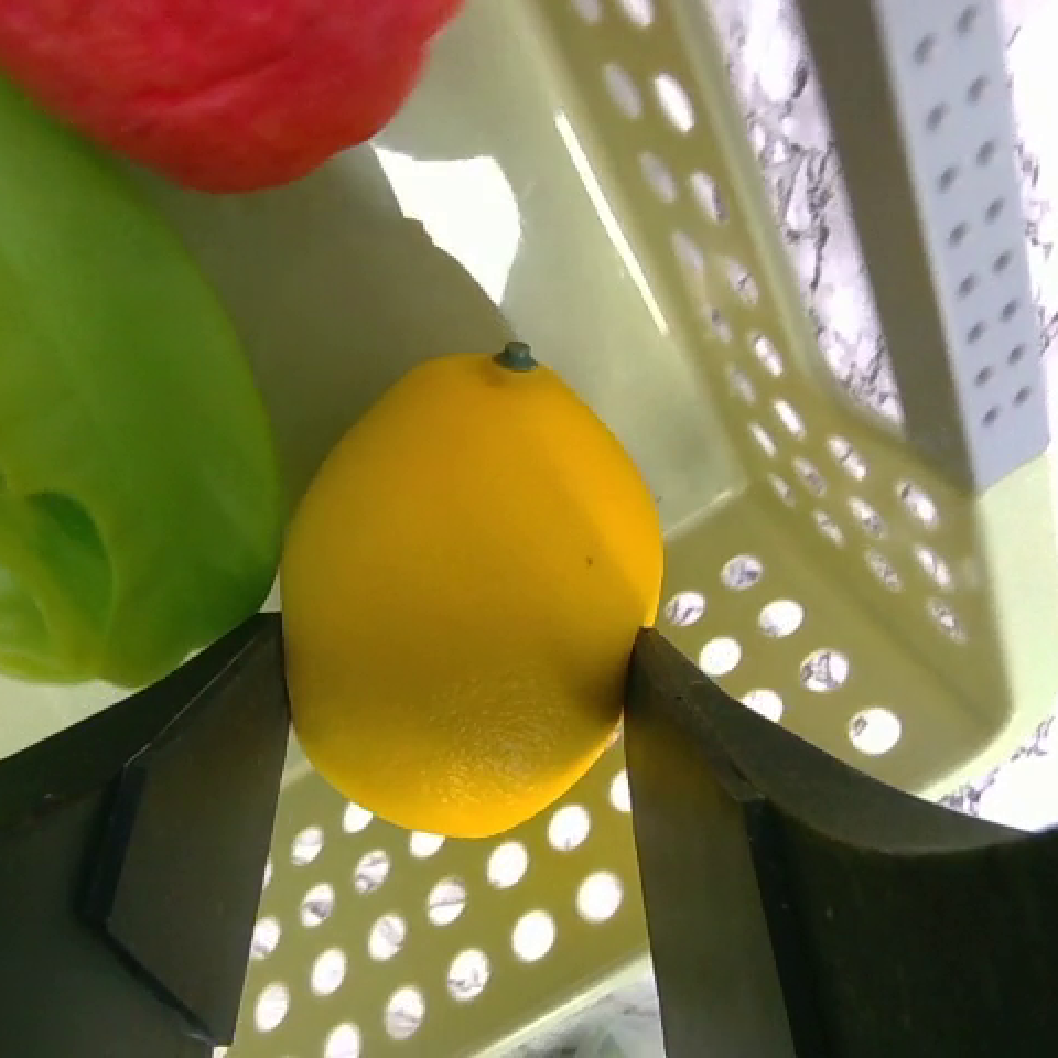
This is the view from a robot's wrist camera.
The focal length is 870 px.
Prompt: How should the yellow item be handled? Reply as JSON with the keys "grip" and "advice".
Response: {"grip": "gentle but firm", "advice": "Hold it by both sides and lift slowly so it doesn't slip or knock the items beside it."}

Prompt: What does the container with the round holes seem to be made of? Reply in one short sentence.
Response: It seems to be made of plastic.

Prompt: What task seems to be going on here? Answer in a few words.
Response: Gripping fruit at a basket

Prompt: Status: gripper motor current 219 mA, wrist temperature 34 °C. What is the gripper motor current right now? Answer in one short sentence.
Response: The gripper motor current is 219 mA.

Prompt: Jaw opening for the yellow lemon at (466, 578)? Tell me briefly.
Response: Width-wise, the yellow lemon at (466, 578) comes in at 68mm.

